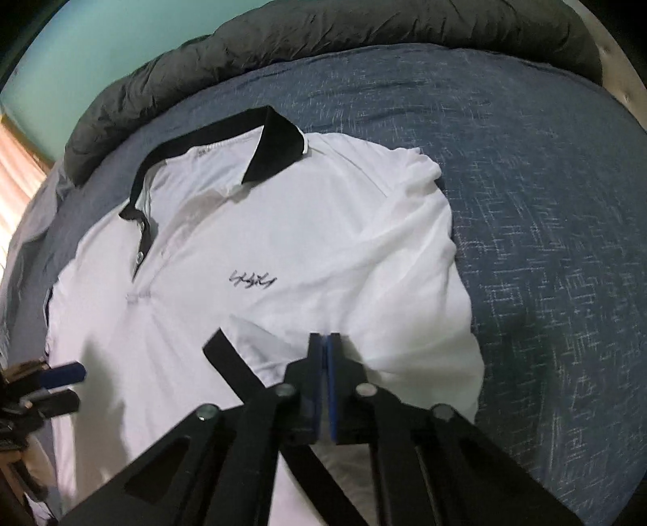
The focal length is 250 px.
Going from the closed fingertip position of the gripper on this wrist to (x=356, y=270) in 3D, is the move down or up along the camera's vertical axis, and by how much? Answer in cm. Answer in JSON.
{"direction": "up", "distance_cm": 4.0}

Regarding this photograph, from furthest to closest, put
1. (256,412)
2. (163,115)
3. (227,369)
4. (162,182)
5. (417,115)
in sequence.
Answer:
(163,115) → (162,182) → (417,115) → (227,369) → (256,412)

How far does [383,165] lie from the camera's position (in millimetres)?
158

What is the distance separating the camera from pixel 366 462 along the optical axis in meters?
0.09

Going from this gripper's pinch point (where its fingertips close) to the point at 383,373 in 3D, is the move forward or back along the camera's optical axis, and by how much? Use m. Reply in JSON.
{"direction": "back", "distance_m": 0.026}

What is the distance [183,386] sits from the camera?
128mm

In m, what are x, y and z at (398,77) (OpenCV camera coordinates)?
(0.108, -0.283, 0.256)

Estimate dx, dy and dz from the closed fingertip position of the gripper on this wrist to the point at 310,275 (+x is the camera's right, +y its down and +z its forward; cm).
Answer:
(-0.8, -3.7, 0.7)

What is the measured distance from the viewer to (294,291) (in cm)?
13.5

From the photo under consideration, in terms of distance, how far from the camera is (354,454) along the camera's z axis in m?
0.09

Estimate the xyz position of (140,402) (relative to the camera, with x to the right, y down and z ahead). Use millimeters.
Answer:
(-135, 93, 129)

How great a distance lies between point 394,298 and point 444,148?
145 mm

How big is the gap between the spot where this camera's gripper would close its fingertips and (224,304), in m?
0.07

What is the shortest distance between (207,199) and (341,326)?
0.15 meters

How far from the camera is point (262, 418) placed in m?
0.06

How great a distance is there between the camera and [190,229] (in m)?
0.19

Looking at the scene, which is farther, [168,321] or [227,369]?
[168,321]

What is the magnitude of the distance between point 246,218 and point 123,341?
15.2 centimetres

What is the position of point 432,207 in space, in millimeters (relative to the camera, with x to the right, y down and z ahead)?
(64, -40, 131)

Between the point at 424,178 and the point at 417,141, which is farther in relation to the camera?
the point at 417,141

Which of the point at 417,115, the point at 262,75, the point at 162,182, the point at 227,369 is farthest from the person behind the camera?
the point at 262,75

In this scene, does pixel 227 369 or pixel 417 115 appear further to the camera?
pixel 417 115

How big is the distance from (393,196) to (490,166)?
9.9 cm

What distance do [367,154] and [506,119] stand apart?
0.603ft

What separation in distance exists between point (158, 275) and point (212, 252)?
0.06m

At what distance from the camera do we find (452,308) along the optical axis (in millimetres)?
107

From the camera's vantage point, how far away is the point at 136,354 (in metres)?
0.15
